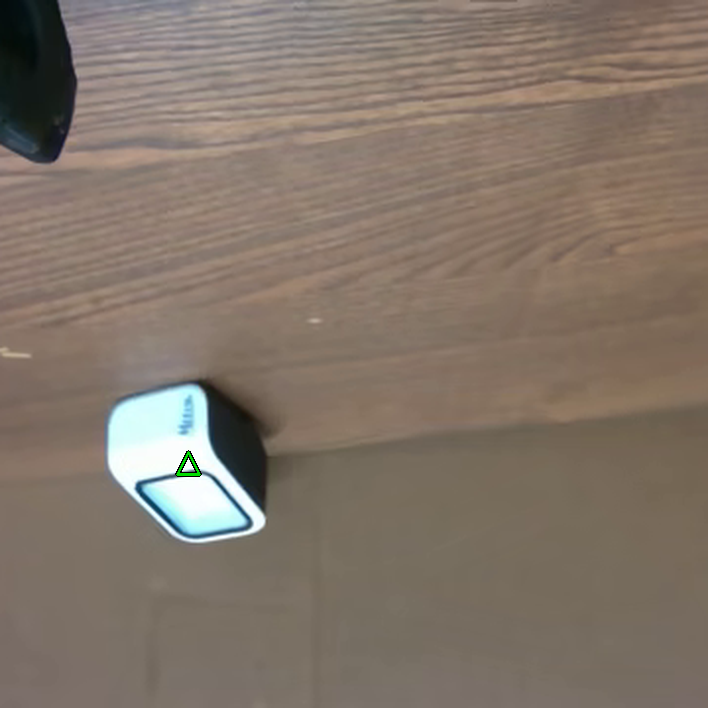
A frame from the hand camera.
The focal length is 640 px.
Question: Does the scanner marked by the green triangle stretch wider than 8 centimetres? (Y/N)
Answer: Y

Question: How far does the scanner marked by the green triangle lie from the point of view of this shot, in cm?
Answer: About 47.2 centimetres from the camera.

